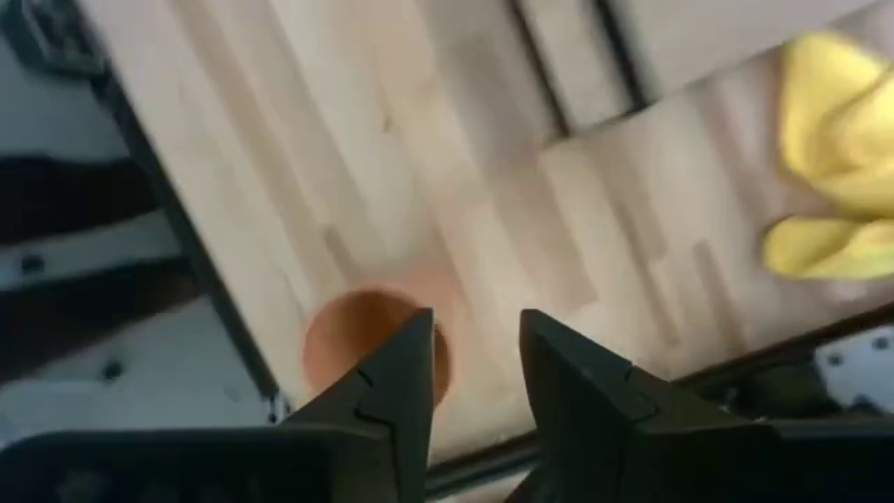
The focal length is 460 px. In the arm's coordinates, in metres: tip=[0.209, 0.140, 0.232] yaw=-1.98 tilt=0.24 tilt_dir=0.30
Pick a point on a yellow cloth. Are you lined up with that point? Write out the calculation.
Yellow cloth: pixel (836, 113)
Where the gripper would land: (510, 217)
Gap right in the image: about 0.207 m
Gap up in the image: about 0.071 m
Image right, in the arm's axes = (cos(yaw), sin(yaw)) = (cos(-1.98), sin(-1.98)) = (-0.398, -0.917)
Image up, in the arm's axes = (-sin(yaw), cos(yaw)) = (0.917, -0.398)
Move = gap right * image right + gap up * image up = 0.207 * (-0.398, -0.917) + 0.071 * (0.917, -0.398) = (-0.017, -0.218) m
Target = tip + move = (0.209, 0.140) + (-0.017, -0.218) = (0.192, -0.078) m
Distance to move = sqrt((-0.017)^2 + (-0.218)^2) = 0.219 m
Lined up (within 0.02 m)? 0.219 >= 0.02, so no
